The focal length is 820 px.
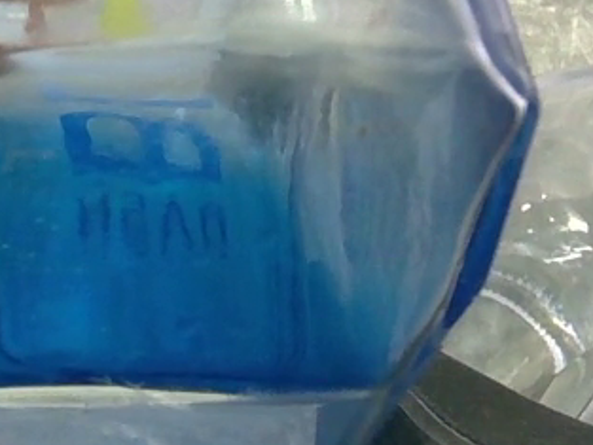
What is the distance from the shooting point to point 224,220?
0.201ft

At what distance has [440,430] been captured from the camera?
0.256 ft

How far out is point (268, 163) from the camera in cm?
6.2

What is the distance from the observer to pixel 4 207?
0.059m

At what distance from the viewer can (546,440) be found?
0.077 metres

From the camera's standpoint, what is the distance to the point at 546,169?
215mm

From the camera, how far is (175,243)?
0.061 metres

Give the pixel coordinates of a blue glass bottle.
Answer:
(101, 203)

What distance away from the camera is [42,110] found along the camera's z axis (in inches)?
2.33
